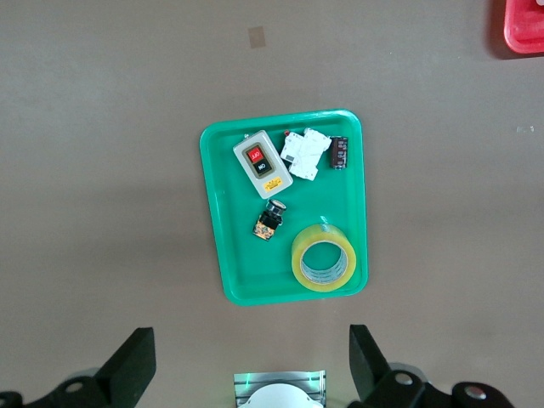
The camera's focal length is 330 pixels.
If the ratio of the length of the tray at column 257, row 276 to the length of the tape were reported as less than 1, would that be an error?
(A) yes
(B) no
A
If an opening were sized for the tape but the tray at column 257, row 276 needed to pass through, would it be too narrow or too wide?
(A) too wide
(B) too narrow
B
